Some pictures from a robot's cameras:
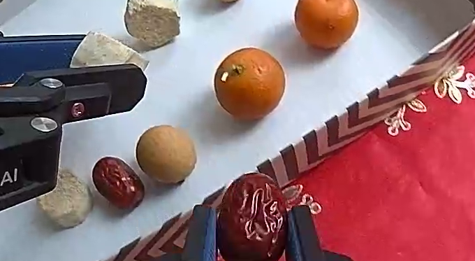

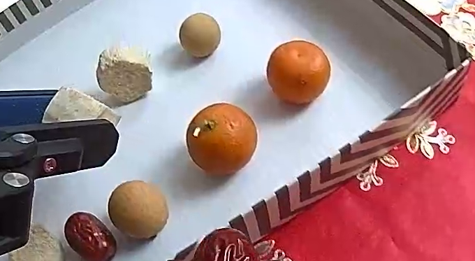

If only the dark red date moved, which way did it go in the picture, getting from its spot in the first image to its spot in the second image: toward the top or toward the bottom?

toward the bottom

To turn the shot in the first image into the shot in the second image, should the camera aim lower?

no

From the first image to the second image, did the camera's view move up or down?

up

